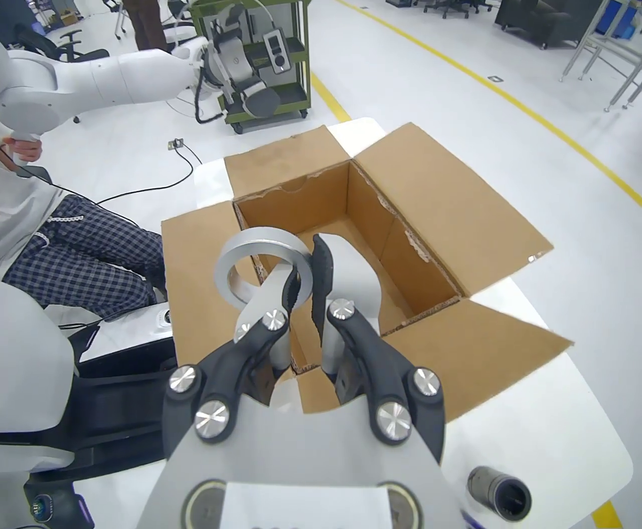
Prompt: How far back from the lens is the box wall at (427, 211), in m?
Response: 0.348 m.

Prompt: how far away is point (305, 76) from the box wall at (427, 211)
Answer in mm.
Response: 1619 mm.

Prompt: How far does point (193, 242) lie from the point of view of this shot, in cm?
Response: 36.4 cm.

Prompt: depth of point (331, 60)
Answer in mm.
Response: 2357 mm.

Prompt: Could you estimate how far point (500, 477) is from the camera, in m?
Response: 0.264 m.

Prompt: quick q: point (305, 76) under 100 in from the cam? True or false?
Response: True.

